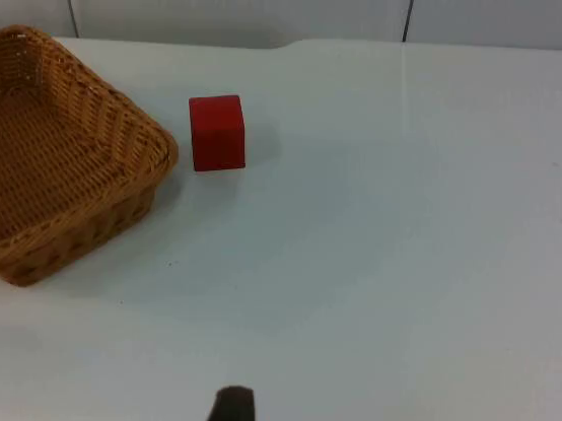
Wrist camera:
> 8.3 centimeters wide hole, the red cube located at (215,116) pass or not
yes
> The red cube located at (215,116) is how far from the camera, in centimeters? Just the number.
55.9
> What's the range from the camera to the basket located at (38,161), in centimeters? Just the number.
58.3
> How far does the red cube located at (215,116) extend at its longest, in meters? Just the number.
0.067
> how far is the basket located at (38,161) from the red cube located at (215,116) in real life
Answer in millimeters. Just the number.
173
